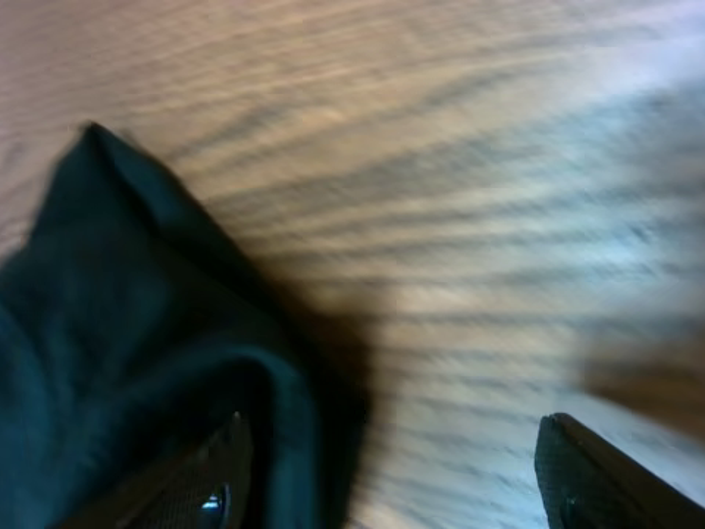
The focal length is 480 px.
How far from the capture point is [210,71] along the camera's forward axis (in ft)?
0.54

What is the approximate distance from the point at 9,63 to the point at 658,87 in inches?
11.56

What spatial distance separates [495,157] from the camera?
0.11 metres

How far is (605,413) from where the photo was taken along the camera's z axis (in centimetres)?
10.2

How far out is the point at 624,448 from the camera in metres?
0.10

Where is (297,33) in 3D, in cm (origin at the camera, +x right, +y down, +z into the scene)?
(-1.6, -6.8, 14.1)

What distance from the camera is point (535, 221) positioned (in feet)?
0.35

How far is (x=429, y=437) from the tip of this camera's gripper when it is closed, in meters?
0.04

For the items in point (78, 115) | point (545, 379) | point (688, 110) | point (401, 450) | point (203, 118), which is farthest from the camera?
point (78, 115)

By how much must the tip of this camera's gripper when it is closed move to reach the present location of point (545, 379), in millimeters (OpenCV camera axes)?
(38, -7, 15)

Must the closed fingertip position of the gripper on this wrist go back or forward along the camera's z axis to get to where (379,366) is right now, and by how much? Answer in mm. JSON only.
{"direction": "forward", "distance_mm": 44}

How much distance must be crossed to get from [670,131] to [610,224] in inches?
0.83

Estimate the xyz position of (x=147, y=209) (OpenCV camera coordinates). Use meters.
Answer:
(-0.075, -0.020, 0.182)

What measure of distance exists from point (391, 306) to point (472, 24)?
0.244ft

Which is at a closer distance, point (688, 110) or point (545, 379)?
point (688, 110)

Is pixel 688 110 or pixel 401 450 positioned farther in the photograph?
pixel 401 450

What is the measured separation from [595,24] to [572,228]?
43 mm

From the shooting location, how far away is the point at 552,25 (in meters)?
0.10

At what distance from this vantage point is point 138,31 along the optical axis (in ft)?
0.61

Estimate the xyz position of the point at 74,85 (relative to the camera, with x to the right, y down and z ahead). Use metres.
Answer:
(-0.123, -0.079, 0.220)

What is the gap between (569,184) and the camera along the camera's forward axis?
0.10m

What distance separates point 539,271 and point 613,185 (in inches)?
0.96

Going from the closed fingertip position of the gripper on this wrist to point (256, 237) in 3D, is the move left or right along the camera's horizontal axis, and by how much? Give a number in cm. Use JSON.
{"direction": "left", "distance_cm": 3.9}

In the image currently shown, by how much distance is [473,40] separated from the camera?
0.11 m

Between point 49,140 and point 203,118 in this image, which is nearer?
point 203,118

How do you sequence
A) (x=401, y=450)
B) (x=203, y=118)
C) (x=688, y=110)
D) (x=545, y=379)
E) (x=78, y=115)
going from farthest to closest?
1. (x=78, y=115)
2. (x=203, y=118)
3. (x=401, y=450)
4. (x=545, y=379)
5. (x=688, y=110)

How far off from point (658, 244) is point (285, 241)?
104 mm
